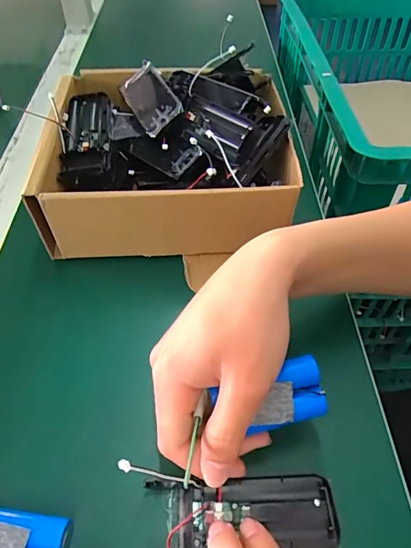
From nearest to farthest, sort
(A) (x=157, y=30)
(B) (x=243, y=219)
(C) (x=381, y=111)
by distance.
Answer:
(B) (x=243, y=219) → (C) (x=381, y=111) → (A) (x=157, y=30)

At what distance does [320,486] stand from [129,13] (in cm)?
101.5

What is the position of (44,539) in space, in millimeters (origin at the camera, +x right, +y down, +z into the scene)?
(-84, 137, 212)

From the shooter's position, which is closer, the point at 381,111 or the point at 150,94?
the point at 150,94

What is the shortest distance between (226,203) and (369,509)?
227 millimetres

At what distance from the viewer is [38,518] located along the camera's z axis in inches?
8.59

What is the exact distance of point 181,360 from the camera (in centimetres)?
21.6

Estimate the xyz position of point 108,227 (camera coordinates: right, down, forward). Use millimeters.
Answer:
(-77, -37, 325)

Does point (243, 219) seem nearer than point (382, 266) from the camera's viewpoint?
No

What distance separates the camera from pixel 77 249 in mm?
344

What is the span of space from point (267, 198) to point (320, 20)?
51.1 cm

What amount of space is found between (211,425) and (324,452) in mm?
110

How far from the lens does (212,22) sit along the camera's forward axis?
896 mm

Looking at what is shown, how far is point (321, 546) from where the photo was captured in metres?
0.216

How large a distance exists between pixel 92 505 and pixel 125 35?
1.017 meters

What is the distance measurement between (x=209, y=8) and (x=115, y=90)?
0.588 m

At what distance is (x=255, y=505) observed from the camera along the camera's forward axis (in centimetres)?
22.9

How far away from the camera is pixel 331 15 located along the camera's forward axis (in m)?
0.648

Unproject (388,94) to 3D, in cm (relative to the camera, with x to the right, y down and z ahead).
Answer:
(32.7, -32.1, 72.9)

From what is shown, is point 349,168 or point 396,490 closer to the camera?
point 396,490

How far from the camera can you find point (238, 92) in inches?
14.90

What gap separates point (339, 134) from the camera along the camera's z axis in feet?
1.325

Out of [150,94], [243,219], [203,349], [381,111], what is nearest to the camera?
[203,349]
